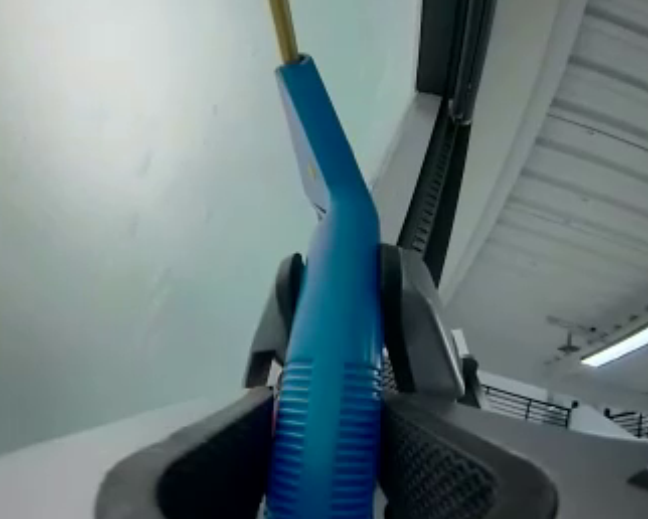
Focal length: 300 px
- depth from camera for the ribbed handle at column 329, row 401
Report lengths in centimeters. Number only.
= 8
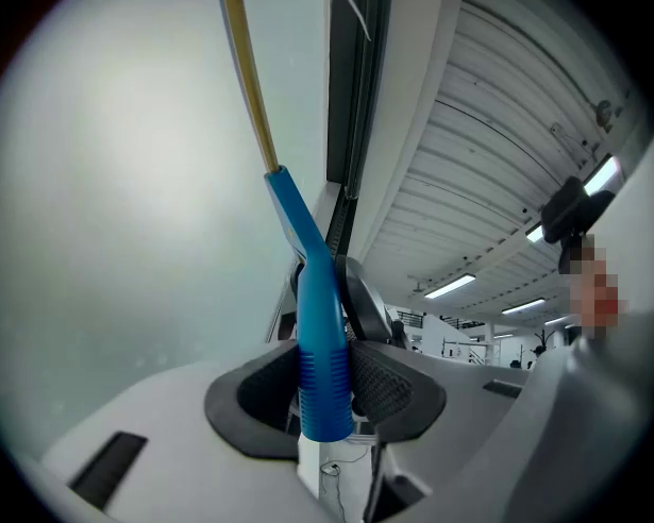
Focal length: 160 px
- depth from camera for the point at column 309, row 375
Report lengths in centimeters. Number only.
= 8
